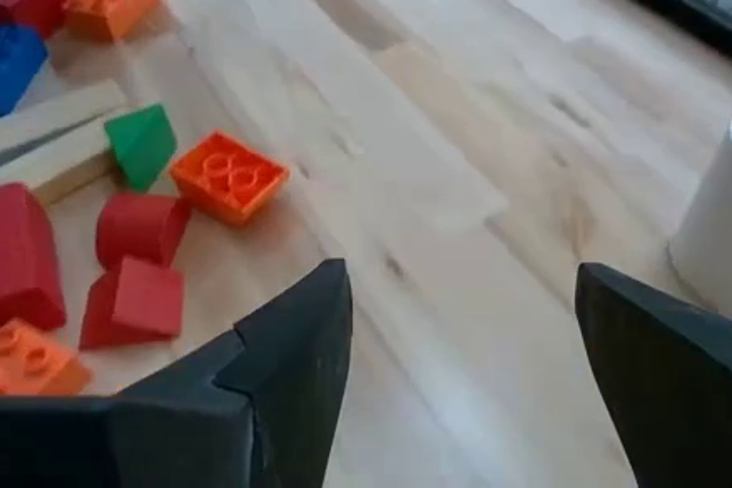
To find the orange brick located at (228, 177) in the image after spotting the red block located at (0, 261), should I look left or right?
right
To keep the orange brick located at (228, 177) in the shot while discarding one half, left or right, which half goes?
right
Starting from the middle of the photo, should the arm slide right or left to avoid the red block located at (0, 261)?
right
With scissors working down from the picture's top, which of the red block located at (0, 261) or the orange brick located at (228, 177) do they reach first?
the orange brick
